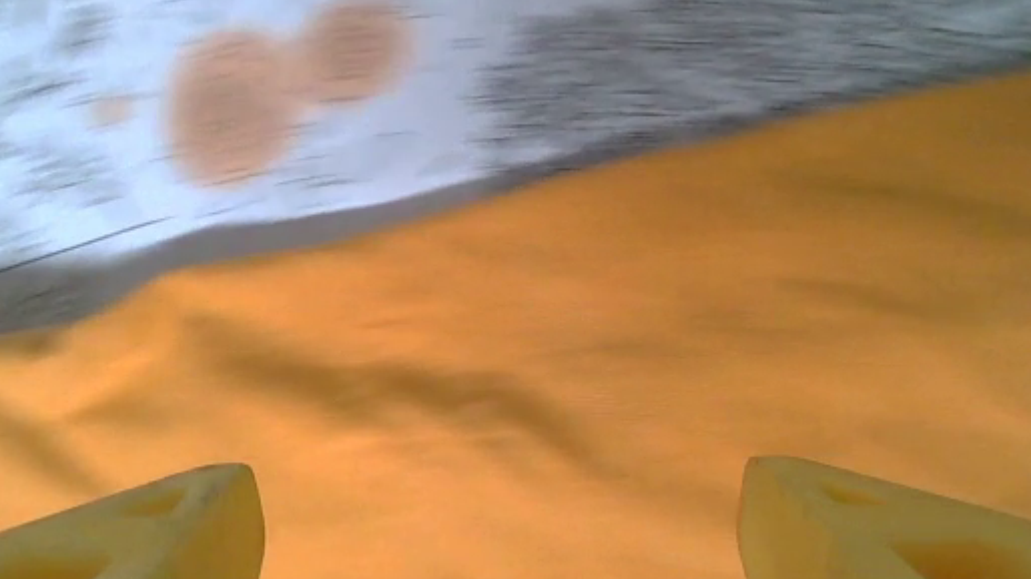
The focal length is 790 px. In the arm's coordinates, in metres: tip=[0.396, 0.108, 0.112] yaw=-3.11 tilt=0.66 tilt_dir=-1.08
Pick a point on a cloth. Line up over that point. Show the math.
Cloth: at (500, 405)
Going straight down, the gripper lands at: (622, 411)
Gap right in the image: about -0.028 m
Gap up in the image: about 0.000 m
Image right, in the arm's axes = (cos(yaw), sin(yaw)) = (cos(-3.11), sin(-3.11)) = (-1.000, -0.032)
Image up, in the arm's axes = (-sin(yaw), cos(yaw)) = (0.032, -1.000)
Move = gap right * image right + gap up * image up = -0.028 * (-1.000, -0.032) + 0.000 * (0.032, -1.000) = (0.028, 0.001) m
Goal = tip + move = (0.396, 0.108) + (0.028, 0.001) = (0.424, 0.109) m
Distance to move = sqrt(0.028^2 + 0.001^2) = 0.028 m
Lined up before the move (within 0.02 m)? 0.028 >= 0.02, so no
